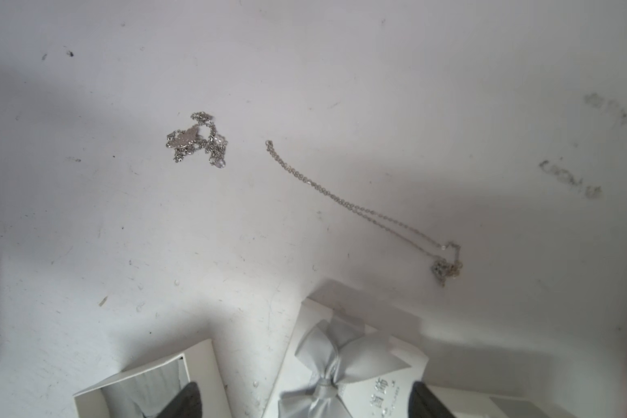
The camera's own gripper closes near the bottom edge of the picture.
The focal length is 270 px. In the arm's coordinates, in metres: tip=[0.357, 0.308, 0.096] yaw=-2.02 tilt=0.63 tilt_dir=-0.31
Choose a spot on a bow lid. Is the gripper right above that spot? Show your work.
Bow lid: pixel (338, 380)
Spot straight below the gripper: (317, 357)
Offset right in the image ≈ 0.012 m
Offset up in the image ≈ -0.011 m
Image right, in the arm's axes = (cos(yaw), sin(yaw)) = (cos(-2.02), sin(-2.02)) = (-0.434, -0.901)
Image up, in the arm's axes = (-sin(yaw), cos(yaw)) = (0.901, -0.434)
Move = offset right × image right + offset up × image up = 0.012 × (-0.434, -0.901) + (-0.011) × (0.901, -0.434) = (-0.015, -0.006) m
Target = tip + move = (0.357, 0.308) + (-0.015, -0.006) = (0.342, 0.302) m
Distance to move = √((-0.015)² + (-0.006)²) = 0.016 m
Lined up (within 0.02 m)? 0.016 < 0.02, so yes
